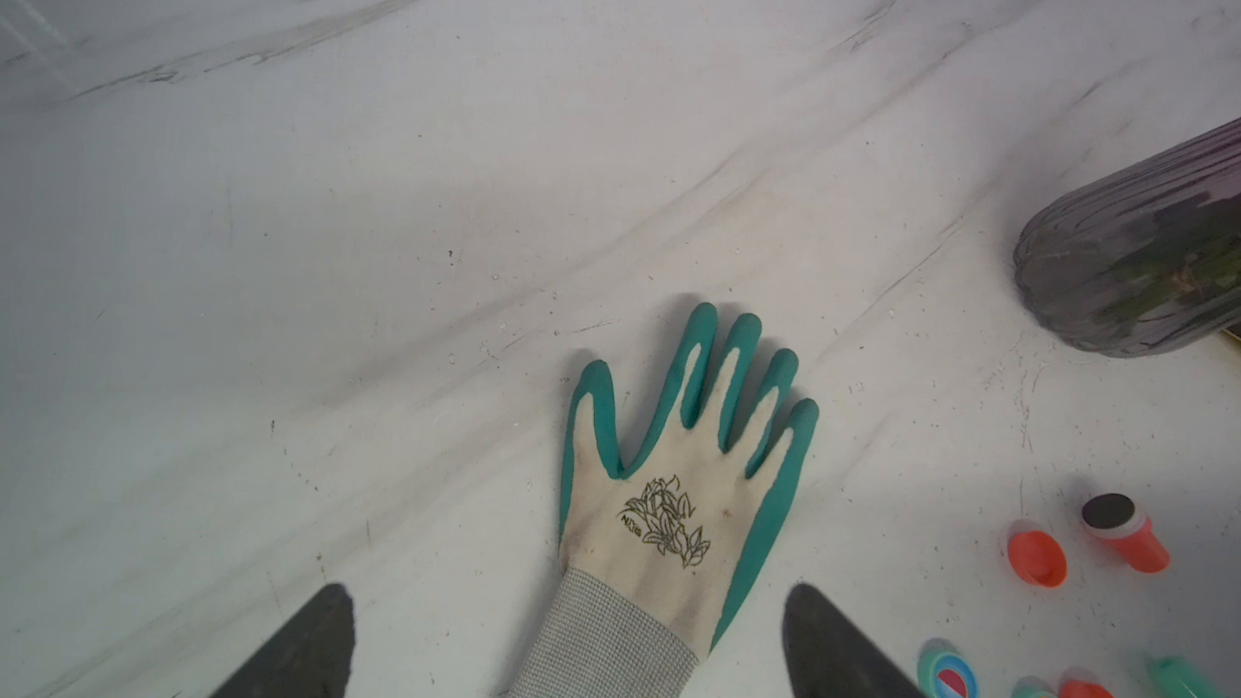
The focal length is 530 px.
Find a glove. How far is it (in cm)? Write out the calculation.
Pixel: (669, 527)
Edges: (560, 517), (755, 577)
Span in the image = √((755 - 560)² + (577 - 517)²) = 204 px
Real span ≈ 10.1 cm
Distance from the camera = focal length · real span / span in the image = 530 · 10.1 / 204 = 26.2 cm
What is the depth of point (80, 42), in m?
0.347
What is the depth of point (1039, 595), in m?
0.283
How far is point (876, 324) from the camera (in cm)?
32.9
